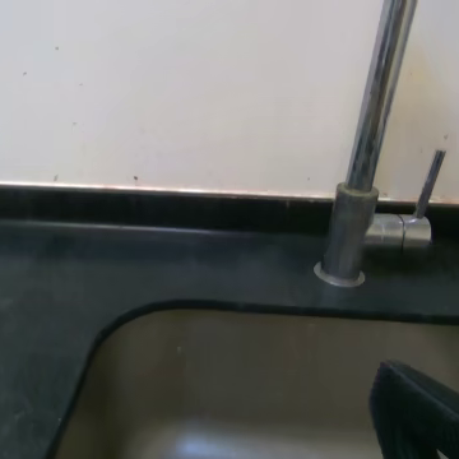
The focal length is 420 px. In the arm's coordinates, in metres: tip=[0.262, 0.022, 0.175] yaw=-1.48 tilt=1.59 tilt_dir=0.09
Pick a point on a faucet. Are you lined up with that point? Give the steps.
Faucet: at (378, 140)
Where the gripper would land, going straight down: below the picture
Offset right in the picture ≈ 0.172 m
Offset up in the picture ≈ 0.285 m
Picture right, in the arm's axes = (cos(yaw), sin(yaw)) = (cos(-1.48), sin(-1.48)) = (0.091, -0.996)
Picture up, in the arm's axes = (-sin(yaw), cos(yaw)) = (0.996, 0.091)
Move = offset right * picture right + offset up * picture up = 0.172 * (0.091, -0.996) + 0.285 * (0.996, 0.091) = (0.300, -0.145) m
Target = tip + move = (0.262, 0.022) + (0.300, -0.145) = (0.562, -0.123) m
Length of the move = sqrt(0.300^2 + (-0.145)^2) = 0.333 m
Lined up (within 0.02 m)? 0.333 >= 0.02, so no
